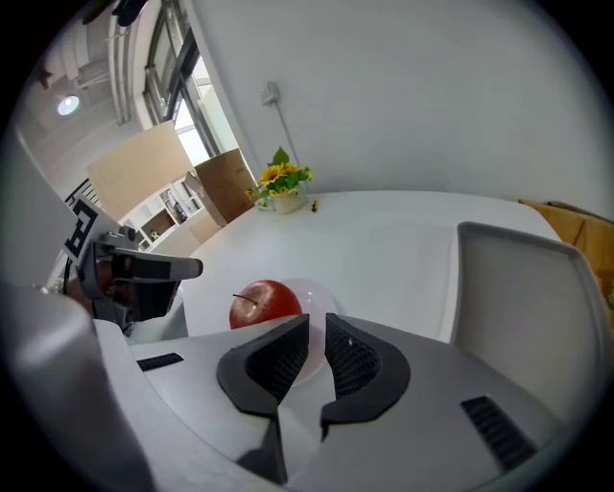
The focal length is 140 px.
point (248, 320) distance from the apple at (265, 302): 0.027 meters.
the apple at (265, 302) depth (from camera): 0.126 meters.
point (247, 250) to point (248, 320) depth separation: 0.270 meters.
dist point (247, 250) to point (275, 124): 0.604 meters.
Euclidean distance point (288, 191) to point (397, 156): 0.388 meters.
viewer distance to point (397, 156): 0.398 meters.
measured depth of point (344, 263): 0.234 meters.
